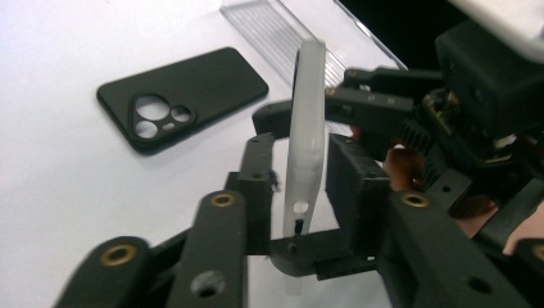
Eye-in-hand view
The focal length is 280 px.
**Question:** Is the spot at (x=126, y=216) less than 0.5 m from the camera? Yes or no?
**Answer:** yes

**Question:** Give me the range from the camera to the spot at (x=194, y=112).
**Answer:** The spot at (x=194, y=112) has a depth from the camera of 0.264 m.

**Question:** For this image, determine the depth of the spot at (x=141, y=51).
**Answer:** The z-distance from the camera to the spot at (x=141, y=51) is 0.292 m.

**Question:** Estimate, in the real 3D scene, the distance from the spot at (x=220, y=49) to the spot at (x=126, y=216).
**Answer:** From the spot at (x=220, y=49) to the spot at (x=126, y=216) it is 0.210 m.

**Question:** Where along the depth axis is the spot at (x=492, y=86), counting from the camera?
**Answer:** The spot at (x=492, y=86) has a depth from the camera of 0.106 m.

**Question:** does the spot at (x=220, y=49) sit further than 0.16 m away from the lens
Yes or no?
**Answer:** yes

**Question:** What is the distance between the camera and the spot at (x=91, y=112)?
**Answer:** The range from the camera to the spot at (x=91, y=112) is 0.240 m.

